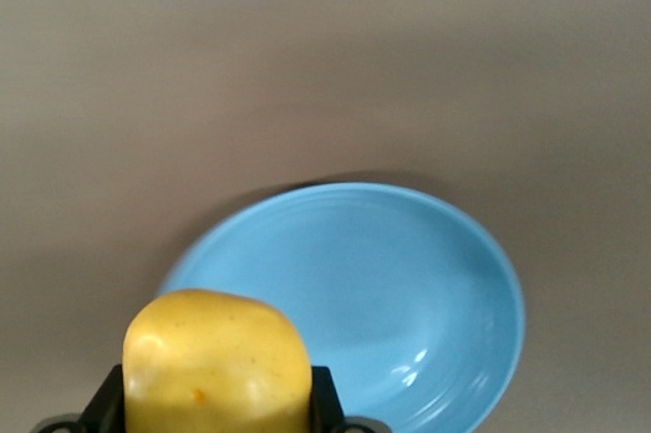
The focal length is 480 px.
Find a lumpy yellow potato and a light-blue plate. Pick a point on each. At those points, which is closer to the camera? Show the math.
Lumpy yellow potato: at (215, 362), depth ≈ 12.5 cm
Light-blue plate: at (395, 286), depth ≈ 26.7 cm
Depths: 12.5 < 26.7
Closer to the camera: lumpy yellow potato
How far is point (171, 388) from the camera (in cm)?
12.5
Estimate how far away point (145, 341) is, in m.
0.132
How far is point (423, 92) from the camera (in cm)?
23.7
